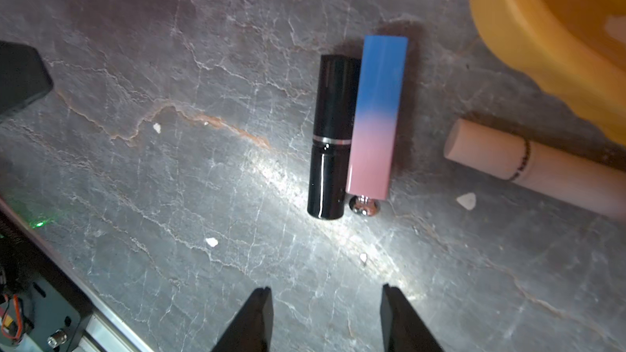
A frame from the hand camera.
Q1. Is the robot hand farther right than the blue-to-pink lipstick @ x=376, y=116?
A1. nope

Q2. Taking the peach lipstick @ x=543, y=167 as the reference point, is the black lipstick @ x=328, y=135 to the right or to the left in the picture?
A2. left

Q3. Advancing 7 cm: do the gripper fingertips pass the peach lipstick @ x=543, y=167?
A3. yep

